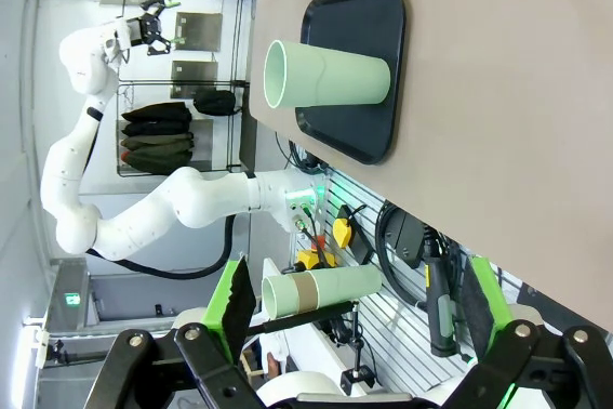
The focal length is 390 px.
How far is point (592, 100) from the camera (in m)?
0.284
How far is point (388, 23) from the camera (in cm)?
53.0
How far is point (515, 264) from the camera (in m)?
0.361
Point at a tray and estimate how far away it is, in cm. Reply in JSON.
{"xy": [361, 20], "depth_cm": 59.2}
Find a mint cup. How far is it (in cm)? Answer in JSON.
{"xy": [306, 76], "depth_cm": 45.9}
